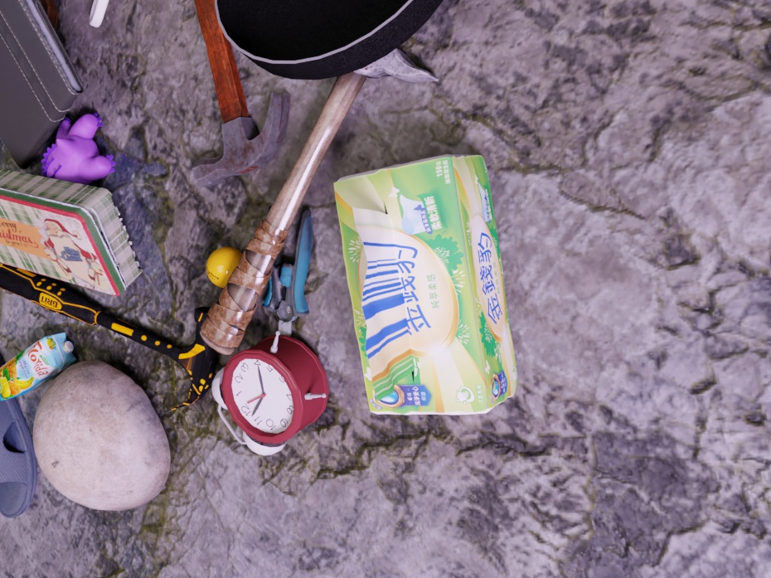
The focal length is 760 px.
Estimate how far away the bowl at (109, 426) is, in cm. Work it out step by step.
Endpoints: (99, 360), (99, 510)
Physical size ≈ 16.4 cm
Size in pixels = 510 − 360 = 150 px
Depth = focal length × physical size ÷ size in pixels = 760 × 16.4 ÷ 150 = 83.1 cm
